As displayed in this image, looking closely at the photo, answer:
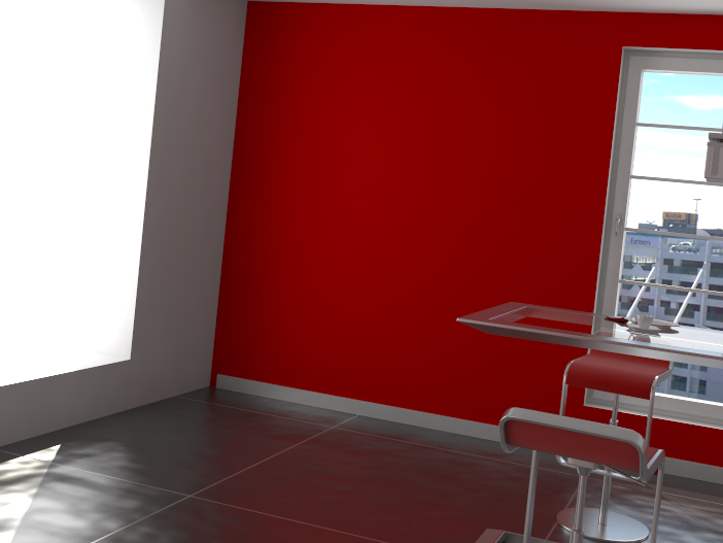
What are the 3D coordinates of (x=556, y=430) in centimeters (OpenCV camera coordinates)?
(53, 43, 247)

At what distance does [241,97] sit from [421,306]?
187cm

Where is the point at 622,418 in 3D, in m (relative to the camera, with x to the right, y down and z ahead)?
(1.51, 0.85, 5.23)

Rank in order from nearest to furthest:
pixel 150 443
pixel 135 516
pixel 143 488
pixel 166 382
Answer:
pixel 135 516 → pixel 143 488 → pixel 150 443 → pixel 166 382

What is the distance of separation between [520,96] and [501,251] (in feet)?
3.09

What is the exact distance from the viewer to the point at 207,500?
4087 mm

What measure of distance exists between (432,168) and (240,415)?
1894 millimetres

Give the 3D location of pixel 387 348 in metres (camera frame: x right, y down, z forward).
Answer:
(0.17, 0.48, 5.78)

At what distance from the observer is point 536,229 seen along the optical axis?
538 centimetres

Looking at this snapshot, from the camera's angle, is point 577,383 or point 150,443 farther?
point 150,443

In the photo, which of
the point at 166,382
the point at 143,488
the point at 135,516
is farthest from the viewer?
the point at 166,382

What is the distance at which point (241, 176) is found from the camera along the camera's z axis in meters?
6.14

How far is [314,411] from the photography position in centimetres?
584

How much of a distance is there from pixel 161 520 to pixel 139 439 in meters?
1.16

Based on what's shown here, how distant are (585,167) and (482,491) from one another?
1.97m

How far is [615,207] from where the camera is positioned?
5302 millimetres

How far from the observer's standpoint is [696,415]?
5.20 m

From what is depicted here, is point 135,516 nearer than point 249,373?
Yes

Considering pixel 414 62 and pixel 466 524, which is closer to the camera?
pixel 466 524

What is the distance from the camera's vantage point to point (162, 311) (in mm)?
5669

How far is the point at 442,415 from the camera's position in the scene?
5655mm

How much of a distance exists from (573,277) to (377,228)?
1272 millimetres

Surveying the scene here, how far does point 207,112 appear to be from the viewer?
5825 millimetres
